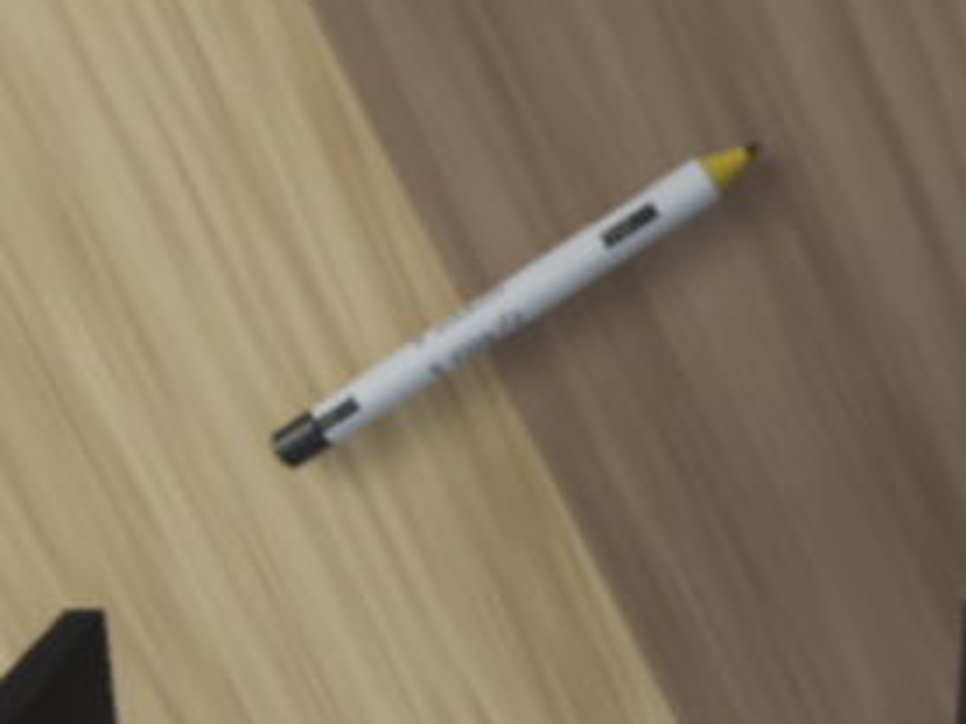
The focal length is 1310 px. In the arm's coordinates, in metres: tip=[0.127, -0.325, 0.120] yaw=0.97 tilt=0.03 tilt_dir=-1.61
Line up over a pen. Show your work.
Pen: pixel (509, 306)
Where the gripper would land: (543, 359)
Gap right in the picture ≈ -0.007 m
Gap up in the picture ≈ 0.014 m
Picture right, in the arm's axes = (cos(yaw), sin(yaw)) = (cos(0.97), sin(0.97)) = (0.565, 0.825)
Picture up, in the arm's axes = (-sin(yaw), cos(yaw)) = (-0.825, 0.565)
Move = gap right × picture right + gap up × picture up = -0.007 × (0.565, 0.825) + 0.014 × (-0.825, 0.565) = (-0.016, 0.002) m
New position = tip + move = (0.127, -0.325) + (-0.016, 0.002) = (0.111, -0.323) m
Length of the move = √((-0.016)² + 0.002²) = 0.016 m
Lined up already (within 0.02 m)? 0.016 < 0.02, so yes
